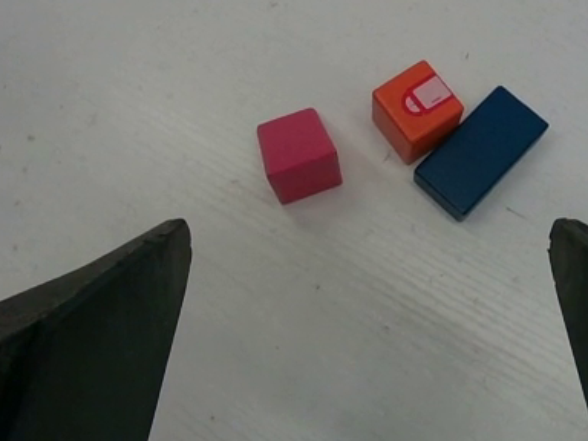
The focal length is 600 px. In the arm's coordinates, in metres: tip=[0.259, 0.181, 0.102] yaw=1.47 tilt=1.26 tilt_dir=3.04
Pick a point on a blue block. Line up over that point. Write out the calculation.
Blue block: at (457, 175)
Going straight down, the gripper lands at: (376, 292)
Offset right in the image: about 0.034 m
Offset up in the image: about 0.048 m
Image right, in the arm's axes = (cos(yaw), sin(yaw)) = (cos(1.47), sin(1.47)) = (0.101, 0.995)
Image up, in the arm's axes = (-sin(yaw), cos(yaw)) = (-0.995, 0.101)
Move = offset right * image right + offset up * image up = 0.034 * (0.101, 0.995) + 0.048 * (-0.995, 0.101) = (-0.044, 0.039) m
Target = tip + move = (0.259, 0.181) + (-0.044, 0.039) = (0.215, 0.220) m
Length of the move = sqrt((-0.044)^2 + 0.039^2) = 0.059 m
Lined up before moving (within 0.02 m)? 0.059 >= 0.02, so no
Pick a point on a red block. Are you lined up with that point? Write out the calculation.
Red block: at (300, 161)
Going straight down, the gripper lands at: (376, 292)
Offset right in the image: about -0.030 m
Offset up in the image: about 0.045 m
Image right, in the arm's axes = (cos(yaw), sin(yaw)) = (cos(1.47), sin(1.47)) = (0.101, 0.995)
Image up, in the arm's axes = (-sin(yaw), cos(yaw)) = (-0.995, 0.101)
Move = offset right * image right + offset up * image up = -0.030 * (0.101, 0.995) + 0.045 * (-0.995, 0.101) = (-0.048, -0.025) m
Target = tip + move = (0.259, 0.181) + (-0.048, -0.025) = (0.211, 0.156) m
Length of the move = sqrt((-0.048)^2 + (-0.025)^2) = 0.054 m
Lined up (within 0.02 m)? 0.054 >= 0.02, so no
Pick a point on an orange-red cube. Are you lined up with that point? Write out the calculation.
Orange-red cube: at (417, 111)
Going straight down, the gripper lands at: (376, 292)
Offset right in the image: about 0.017 m
Offset up in the image: about 0.071 m
Image right, in the arm's axes = (cos(yaw), sin(yaw)) = (cos(1.47), sin(1.47)) = (0.101, 0.995)
Image up, in the arm's axes = (-sin(yaw), cos(yaw)) = (-0.995, 0.101)
Move = offset right * image right + offset up * image up = 0.017 * (0.101, 0.995) + 0.071 * (-0.995, 0.101) = (-0.069, 0.024) m
Target = tip + move = (0.259, 0.181) + (-0.069, 0.024) = (0.190, 0.205) m
Length of the move = sqrt((-0.069)^2 + 0.024^2) = 0.073 m
Lined up (within 0.02 m)? 0.073 >= 0.02, so no
